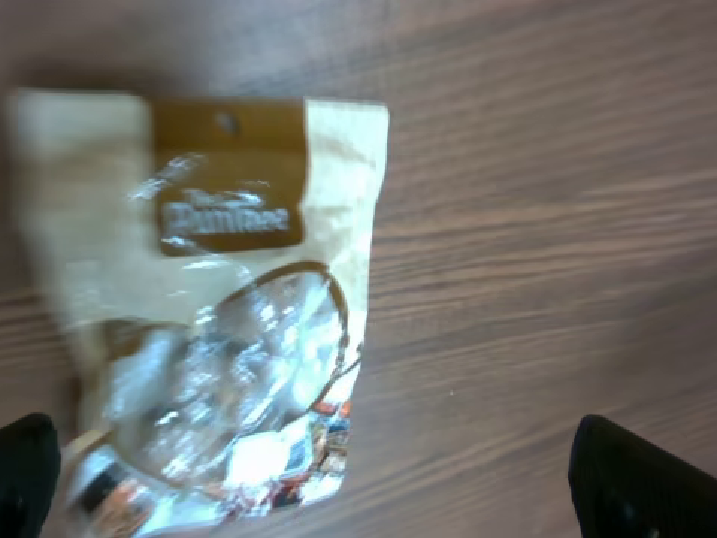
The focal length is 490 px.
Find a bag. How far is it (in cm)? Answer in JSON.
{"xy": [196, 201], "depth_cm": 19.9}
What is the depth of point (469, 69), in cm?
23.4
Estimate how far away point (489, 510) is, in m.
0.356
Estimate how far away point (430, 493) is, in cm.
33.5
